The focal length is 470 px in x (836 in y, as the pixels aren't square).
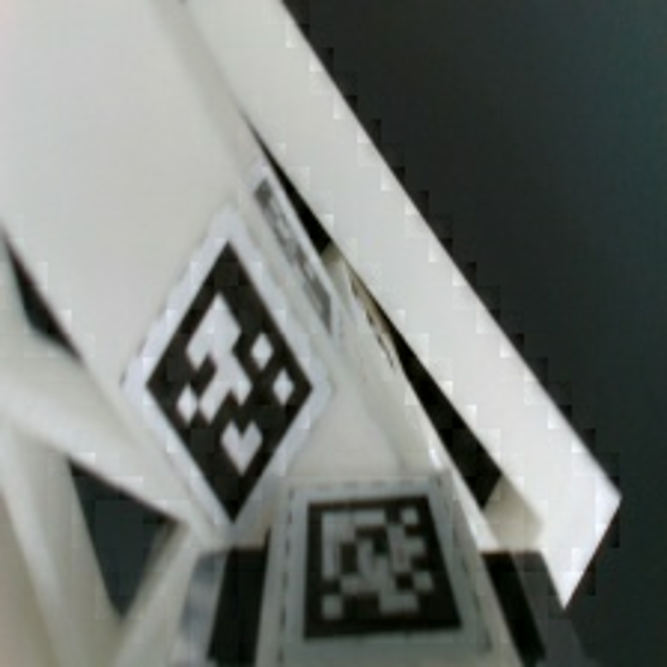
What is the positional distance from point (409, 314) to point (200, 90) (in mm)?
94

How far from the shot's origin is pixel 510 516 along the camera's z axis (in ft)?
0.59

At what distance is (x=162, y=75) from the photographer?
7.2cm

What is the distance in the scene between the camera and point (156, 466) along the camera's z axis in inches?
3.24

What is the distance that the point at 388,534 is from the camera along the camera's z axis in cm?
7.0

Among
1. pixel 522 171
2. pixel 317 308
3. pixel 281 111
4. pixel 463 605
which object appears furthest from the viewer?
pixel 522 171

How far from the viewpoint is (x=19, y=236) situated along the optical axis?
0.245 feet

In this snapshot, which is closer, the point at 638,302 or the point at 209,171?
the point at 209,171

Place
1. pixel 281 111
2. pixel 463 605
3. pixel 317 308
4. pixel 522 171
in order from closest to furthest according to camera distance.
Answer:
pixel 463 605
pixel 317 308
pixel 281 111
pixel 522 171

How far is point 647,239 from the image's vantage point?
0.18 m

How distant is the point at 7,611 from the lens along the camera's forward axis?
0.304 feet

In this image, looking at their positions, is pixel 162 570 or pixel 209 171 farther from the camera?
pixel 162 570

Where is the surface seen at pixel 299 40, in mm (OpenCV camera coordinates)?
(-11, -47, 137)

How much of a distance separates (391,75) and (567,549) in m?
0.11

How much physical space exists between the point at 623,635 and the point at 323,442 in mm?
192

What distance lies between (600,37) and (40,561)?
189 millimetres

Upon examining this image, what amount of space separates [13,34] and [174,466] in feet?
0.15

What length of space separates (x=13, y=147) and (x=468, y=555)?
77 millimetres

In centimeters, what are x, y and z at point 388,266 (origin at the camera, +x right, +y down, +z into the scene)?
(1.6, -1.1, 15.1)

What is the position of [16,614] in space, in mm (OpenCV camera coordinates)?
(-64, 32, 94)

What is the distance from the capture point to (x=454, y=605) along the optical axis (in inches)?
2.44

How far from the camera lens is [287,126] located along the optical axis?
0.14 m

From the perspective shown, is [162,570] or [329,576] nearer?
[329,576]
